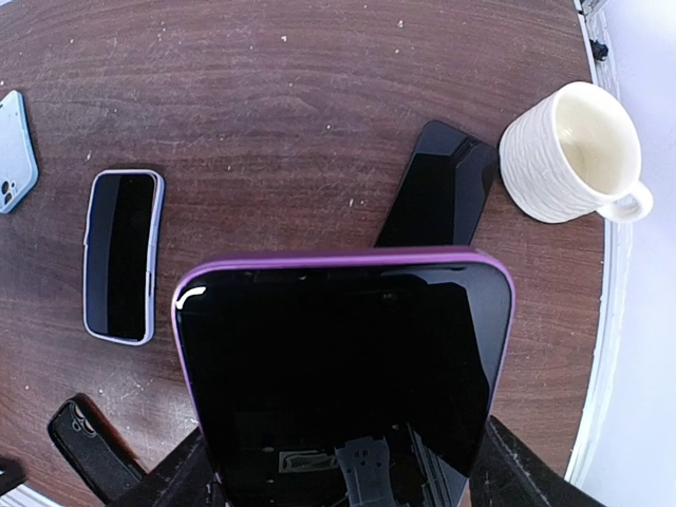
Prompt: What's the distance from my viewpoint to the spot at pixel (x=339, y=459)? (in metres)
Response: About 0.08 m.

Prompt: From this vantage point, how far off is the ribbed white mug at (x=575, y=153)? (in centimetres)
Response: Close to 28 cm.

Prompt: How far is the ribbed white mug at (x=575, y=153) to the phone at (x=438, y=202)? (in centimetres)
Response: Around 15 cm, point to point.

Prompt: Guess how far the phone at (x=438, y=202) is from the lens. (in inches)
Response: I'd say 11 in.

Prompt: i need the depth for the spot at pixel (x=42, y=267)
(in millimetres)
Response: The depth is 279 mm.

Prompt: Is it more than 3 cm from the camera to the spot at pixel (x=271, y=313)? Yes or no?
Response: yes

